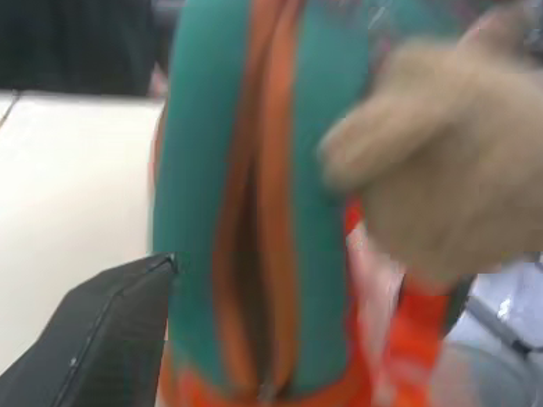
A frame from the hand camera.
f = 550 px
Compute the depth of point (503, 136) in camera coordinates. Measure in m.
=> Around 0.124 metres
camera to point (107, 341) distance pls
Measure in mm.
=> Around 70 millimetres
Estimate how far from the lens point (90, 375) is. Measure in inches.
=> Around 2.5 inches
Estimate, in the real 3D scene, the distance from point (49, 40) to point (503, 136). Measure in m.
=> Around 0.890 metres
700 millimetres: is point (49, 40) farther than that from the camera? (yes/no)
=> Yes
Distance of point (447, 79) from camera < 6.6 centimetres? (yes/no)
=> No
